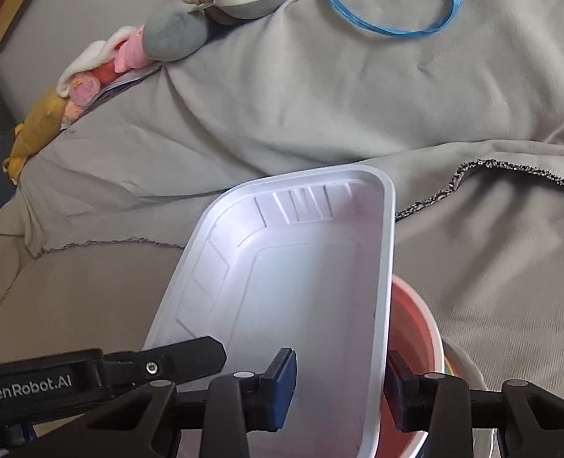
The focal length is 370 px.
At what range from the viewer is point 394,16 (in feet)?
1.321

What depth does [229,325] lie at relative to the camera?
0.630 ft

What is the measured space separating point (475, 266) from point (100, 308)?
1.905 feet

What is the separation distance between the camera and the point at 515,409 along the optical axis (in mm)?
63

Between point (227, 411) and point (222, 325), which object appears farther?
point (222, 325)

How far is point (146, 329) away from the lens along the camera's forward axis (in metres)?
0.497

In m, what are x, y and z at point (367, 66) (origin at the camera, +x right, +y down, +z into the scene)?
(0.104, -0.215, 0.457)

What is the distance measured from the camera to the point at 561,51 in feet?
1.031

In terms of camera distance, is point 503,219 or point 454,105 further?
point 454,105

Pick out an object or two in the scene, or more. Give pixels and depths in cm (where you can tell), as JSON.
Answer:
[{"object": "salmon bowl", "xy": [413, 327], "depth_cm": 15.1}, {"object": "grey throw", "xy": [535, 104], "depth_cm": 36.8}, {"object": "tray", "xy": [290, 292]}]

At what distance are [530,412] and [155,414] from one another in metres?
0.081

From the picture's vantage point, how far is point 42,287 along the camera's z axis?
851 millimetres

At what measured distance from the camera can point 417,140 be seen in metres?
0.481

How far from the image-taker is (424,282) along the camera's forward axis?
337mm

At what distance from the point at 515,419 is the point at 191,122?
66.8 centimetres

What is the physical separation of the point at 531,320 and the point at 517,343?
0.99 inches

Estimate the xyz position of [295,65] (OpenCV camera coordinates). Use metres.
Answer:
(0.014, -0.229, 0.497)

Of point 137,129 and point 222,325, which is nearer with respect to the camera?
point 222,325
